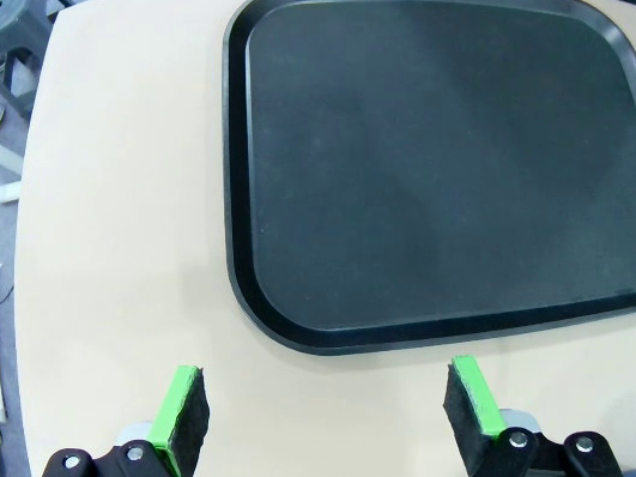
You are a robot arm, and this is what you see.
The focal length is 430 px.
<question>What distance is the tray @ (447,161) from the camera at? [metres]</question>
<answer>That's 0.271 m.</answer>
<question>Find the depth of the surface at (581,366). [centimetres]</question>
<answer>It's roughly 25.1 cm from the lens.</answer>
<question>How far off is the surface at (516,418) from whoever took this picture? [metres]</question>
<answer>0.098 m or so.</answer>
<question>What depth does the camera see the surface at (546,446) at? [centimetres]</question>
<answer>The camera is 9.0 cm from the surface at (546,446).</answer>
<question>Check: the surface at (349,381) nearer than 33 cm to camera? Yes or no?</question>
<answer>yes</answer>
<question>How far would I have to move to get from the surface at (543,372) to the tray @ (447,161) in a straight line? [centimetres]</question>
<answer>It's about 15.4 cm.</answer>
